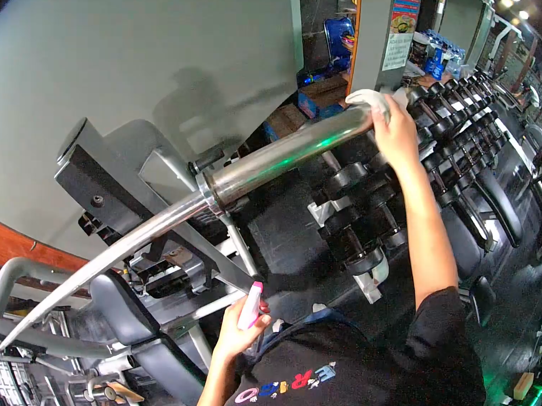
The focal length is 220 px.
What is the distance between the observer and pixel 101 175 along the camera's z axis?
0.738 feet

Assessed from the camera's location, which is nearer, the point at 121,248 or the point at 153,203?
the point at 121,248

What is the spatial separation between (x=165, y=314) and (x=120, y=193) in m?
1.489

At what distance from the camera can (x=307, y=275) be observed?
4.429 ft

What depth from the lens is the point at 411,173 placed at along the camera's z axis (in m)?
0.296

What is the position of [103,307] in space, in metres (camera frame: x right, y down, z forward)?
(-0.753, 0.456, 0.678)

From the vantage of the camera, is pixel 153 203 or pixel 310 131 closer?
pixel 310 131

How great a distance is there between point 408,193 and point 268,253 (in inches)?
48.93

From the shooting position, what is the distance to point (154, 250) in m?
0.269

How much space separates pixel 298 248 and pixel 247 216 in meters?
0.462

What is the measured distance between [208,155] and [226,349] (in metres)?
0.842

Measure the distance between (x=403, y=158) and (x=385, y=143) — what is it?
3.6cm

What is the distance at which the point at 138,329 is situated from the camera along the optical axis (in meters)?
0.704

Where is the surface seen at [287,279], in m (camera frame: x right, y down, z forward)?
(0.113, 0.508, 1.394)

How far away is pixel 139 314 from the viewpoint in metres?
0.710

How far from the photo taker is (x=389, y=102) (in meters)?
0.283

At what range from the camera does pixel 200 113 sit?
847 millimetres

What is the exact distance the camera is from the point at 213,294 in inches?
52.78

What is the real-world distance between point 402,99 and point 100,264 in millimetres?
595

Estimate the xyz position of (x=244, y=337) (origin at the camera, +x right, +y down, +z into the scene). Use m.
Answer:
(-0.046, 0.234, 0.329)
